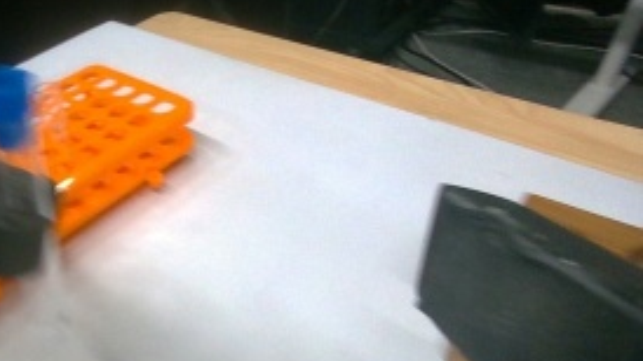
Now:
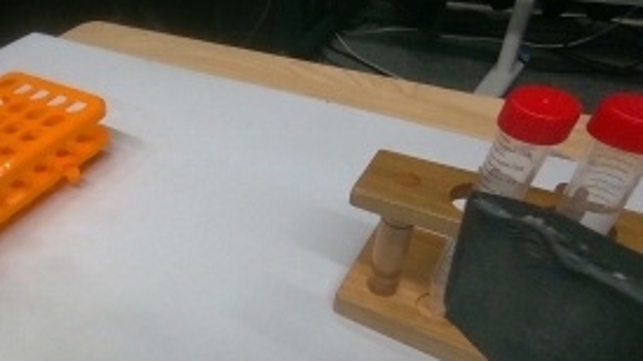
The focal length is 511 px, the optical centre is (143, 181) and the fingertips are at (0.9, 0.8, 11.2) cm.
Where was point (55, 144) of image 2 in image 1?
[138, 145]
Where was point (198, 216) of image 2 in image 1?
[288, 236]
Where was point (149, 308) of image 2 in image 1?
[235, 333]
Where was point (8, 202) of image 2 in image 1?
[88, 203]
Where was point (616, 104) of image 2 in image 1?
out of view
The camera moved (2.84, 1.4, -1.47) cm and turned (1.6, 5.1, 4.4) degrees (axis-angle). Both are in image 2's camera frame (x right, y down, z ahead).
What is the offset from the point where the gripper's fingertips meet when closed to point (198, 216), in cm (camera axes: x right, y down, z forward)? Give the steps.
In image 1: (288, 236)
Lens distortion: small
With the camera's turn undone = (288, 236) rotated by (-1.6, -5.1, -4.4) degrees = (245, 240)
Parallax in x = 245 - 198 = 47 px
Pixels from centre = 245 - 143 = 102 px
Depth = (focal length * move right - pixels from centre * move ahead) / parallax = (511 * 2.84 - 102 * (-1.47)) / 47 = (1451.24 - (-149.94)) / 47 = 1601.18 / 47 = 34.1 cm
Right of the camera = (x - centre x) * depth / focal length = (198 - 143) * 34.1 / 511 = 3.7 cm
Down from the camera = (y - centre y) * depth / focal length = (216 - 181) * 34.1 / 511 = 2.3 cm
From the fingertips = (right, down, depth) - fingertips = (3.7, 2.3, 34.1) - (0.9, 0.8, 11.2) = (2.8, 1.5, 22.9) cm
Between the fingers? no
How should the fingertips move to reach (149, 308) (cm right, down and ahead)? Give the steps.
In image 1: (235, 333)
Lens distortion: small
With the camera's turn undone = (235, 333) rotated by (-1.6, -5.1, -4.4) degrees = (201, 341)
Parallax in x = 201 - 149 = 52 px
Pixels from centre = 201 - 143 = 58 px
Depth = (focal length * move right - pixels from centre * move ahead) / parallax = (511 * 2.84 - 58 * (-1.47)) / 52 = (1451.24 - (-85.26)) / 52 = 1536.5 / 52 = 29.5 cm
Right of the camera = (x - centre x) * depth / focal length = (149 - 143) * 29.5 / 511 = 0.3 cm
Down from the camera = (y - centre y) * depth / focal length = (308 - 181) * 29.5 / 511 = 7.3 cm
From the fingertips = (right, down, depth) - fingertips = (0.3, 7.3, 29.5) - (0.9, 0.8, 11.2) = (-0.6, 6.5, 18.3) cm
Between the fingers? no
